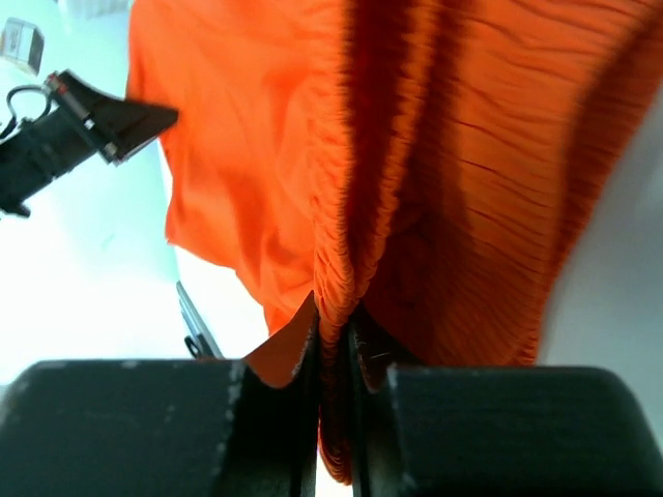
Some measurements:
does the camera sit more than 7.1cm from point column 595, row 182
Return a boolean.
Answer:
True
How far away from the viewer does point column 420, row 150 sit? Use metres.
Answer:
About 0.161m.
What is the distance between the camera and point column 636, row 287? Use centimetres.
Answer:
About 11.2cm.
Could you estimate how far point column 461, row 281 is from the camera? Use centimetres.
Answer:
About 16.2cm.
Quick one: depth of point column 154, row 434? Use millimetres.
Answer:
About 37mm.
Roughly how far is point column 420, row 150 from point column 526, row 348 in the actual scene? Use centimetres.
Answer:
About 8.6cm.
